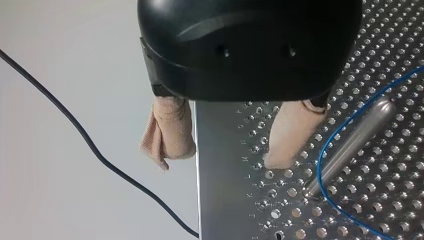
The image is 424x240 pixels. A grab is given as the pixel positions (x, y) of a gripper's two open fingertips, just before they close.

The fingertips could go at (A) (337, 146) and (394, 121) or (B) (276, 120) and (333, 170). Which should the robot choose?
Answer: A

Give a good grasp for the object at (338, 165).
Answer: [[332, 147], [396, 118]]

